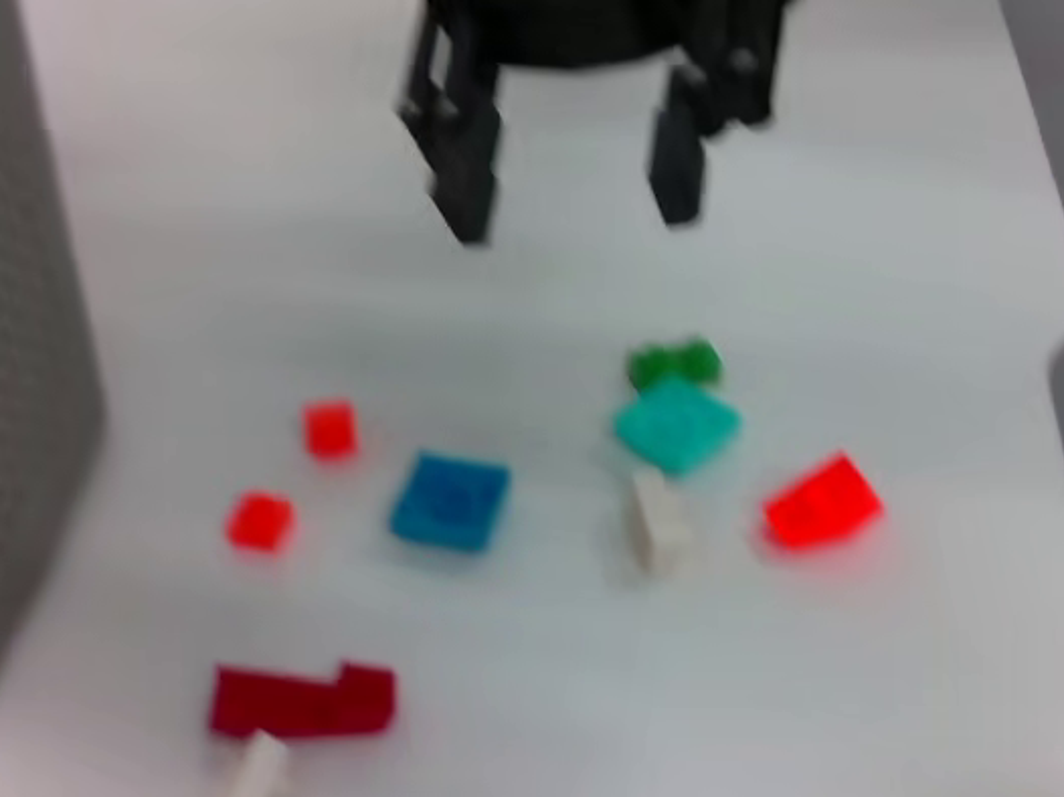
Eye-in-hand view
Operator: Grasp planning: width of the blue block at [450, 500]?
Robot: Around 3.2 centimetres across.
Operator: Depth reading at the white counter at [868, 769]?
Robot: Approximately 32.9 centimetres.
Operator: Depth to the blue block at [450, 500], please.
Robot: Roughly 38.9 centimetres.
